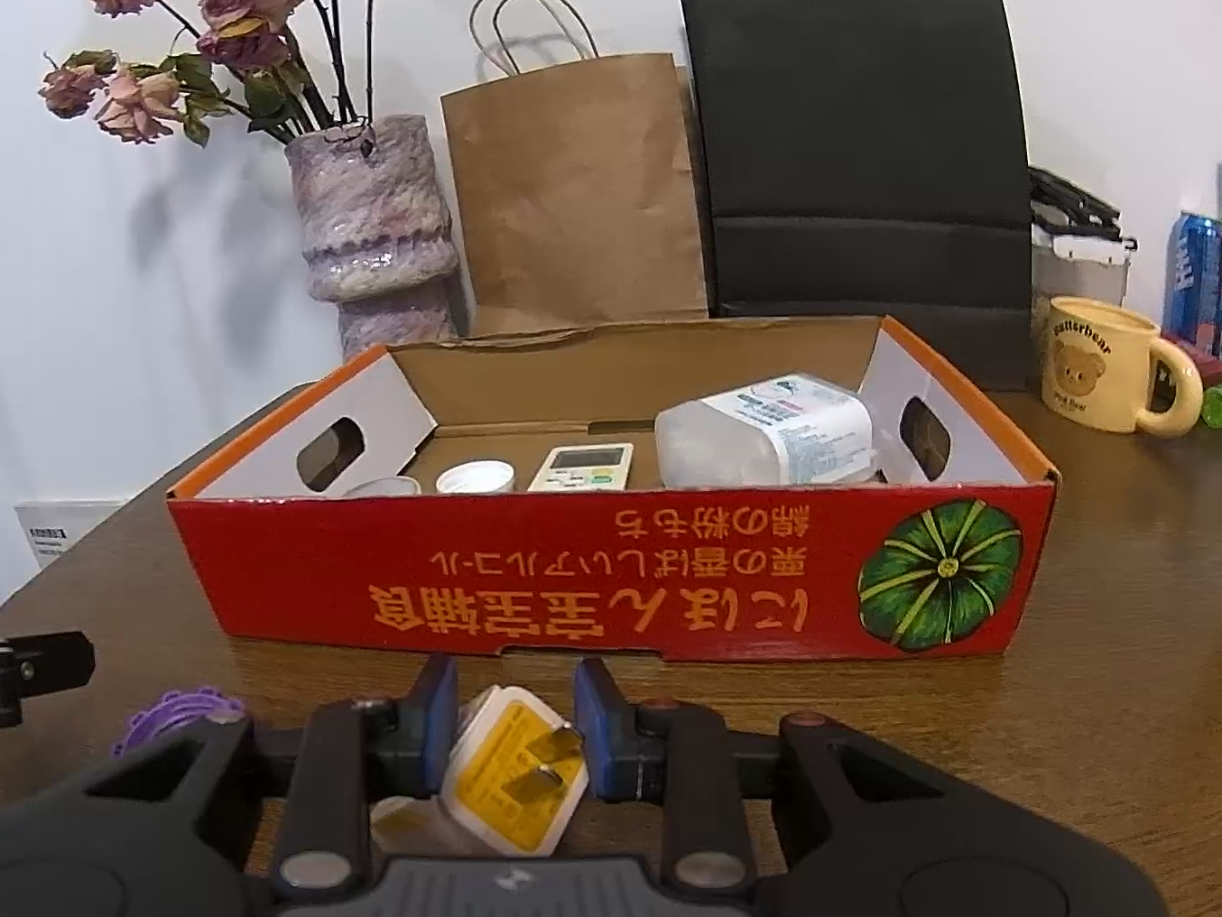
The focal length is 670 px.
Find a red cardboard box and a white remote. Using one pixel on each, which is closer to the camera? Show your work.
Red cardboard box: pixel (606, 586), depth ≈ 21.6 cm
White remote: pixel (583, 468), depth ≈ 34.0 cm
Compare the depths: 21.6 < 34.0
Answer: red cardboard box
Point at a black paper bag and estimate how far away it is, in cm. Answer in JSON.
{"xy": [858, 143], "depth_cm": 37.4}
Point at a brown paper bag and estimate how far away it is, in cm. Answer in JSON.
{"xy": [574, 189], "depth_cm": 49.0}
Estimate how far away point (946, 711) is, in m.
0.180
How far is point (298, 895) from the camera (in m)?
0.051
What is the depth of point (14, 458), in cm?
95.0
